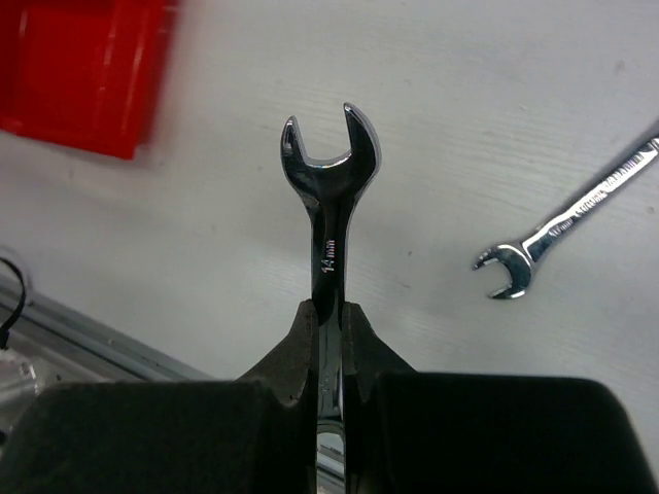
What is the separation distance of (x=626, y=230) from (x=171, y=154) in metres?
0.30

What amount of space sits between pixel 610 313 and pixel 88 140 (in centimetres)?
33.9

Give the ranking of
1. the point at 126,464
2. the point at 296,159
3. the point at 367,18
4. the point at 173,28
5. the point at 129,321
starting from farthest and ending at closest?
the point at 129,321 → the point at 173,28 → the point at 367,18 → the point at 296,159 → the point at 126,464

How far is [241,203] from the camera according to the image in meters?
0.29

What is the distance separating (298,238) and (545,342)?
0.17 metres

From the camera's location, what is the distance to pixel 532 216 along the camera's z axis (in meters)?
0.23

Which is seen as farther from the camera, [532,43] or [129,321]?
[129,321]

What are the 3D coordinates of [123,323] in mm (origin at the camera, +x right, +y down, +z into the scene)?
(-176, 61, 334)

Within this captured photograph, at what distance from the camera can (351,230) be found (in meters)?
0.27

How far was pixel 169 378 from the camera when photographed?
0.32 metres

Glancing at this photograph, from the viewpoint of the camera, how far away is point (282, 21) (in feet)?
0.89

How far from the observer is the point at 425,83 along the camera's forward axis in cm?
24.5

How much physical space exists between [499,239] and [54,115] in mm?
367

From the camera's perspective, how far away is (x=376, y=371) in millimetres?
83

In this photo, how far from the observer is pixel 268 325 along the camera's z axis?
11.38 inches

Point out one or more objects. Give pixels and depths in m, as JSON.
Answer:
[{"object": "wrench", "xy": [327, 206], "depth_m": 0.126}]

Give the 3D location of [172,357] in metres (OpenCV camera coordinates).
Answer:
(-0.129, 0.085, 0.319)

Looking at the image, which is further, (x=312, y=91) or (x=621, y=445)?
(x=312, y=91)
